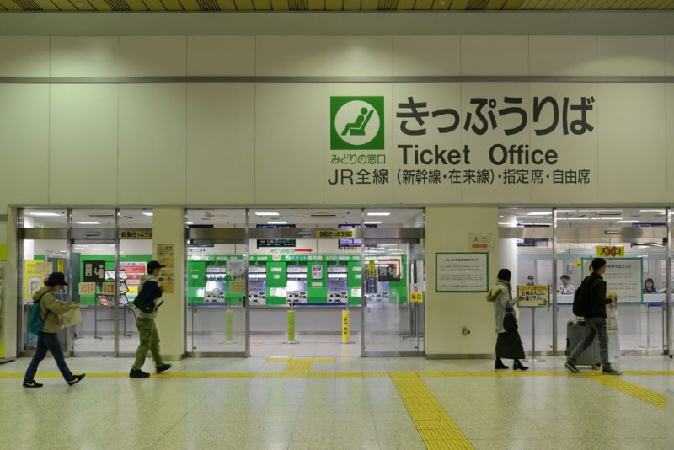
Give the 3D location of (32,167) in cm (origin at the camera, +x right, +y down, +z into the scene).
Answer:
(-496, -94, 970)

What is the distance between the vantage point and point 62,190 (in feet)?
31.8

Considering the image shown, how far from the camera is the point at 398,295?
33.2ft

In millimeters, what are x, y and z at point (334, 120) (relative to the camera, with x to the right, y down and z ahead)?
(-48, -1711, 9719)

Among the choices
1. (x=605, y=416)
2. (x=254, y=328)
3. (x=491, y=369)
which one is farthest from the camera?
(x=254, y=328)

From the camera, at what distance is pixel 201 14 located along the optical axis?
31.9 ft

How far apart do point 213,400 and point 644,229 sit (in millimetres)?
7589

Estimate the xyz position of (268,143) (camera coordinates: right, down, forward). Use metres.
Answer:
(-1.12, -1.32, 9.70)

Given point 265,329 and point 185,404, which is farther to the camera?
point 265,329

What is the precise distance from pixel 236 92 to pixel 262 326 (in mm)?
5648

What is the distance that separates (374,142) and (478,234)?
2.26 meters

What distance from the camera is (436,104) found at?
974 centimetres

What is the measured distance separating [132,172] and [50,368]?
3272mm

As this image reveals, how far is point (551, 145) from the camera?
9734 mm

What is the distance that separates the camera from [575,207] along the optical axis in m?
9.87

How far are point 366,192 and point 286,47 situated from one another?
106 inches

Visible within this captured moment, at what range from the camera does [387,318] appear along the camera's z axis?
10047mm

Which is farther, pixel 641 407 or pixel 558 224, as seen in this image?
pixel 558 224

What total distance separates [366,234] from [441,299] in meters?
1.62

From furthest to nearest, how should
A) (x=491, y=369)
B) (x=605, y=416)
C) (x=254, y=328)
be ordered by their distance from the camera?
(x=254, y=328)
(x=491, y=369)
(x=605, y=416)

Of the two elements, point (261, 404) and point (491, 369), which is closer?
point (261, 404)

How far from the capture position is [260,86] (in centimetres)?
975

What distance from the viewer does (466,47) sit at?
9773mm
